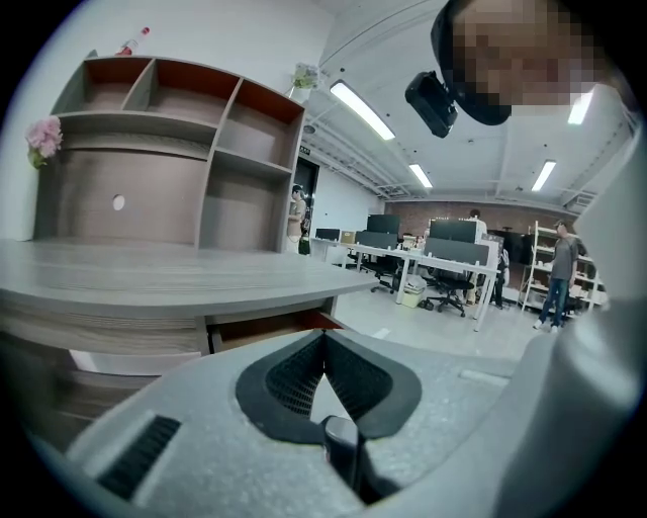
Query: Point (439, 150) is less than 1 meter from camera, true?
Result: no
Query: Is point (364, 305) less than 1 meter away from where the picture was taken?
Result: no
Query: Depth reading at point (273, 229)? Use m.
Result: 0.55
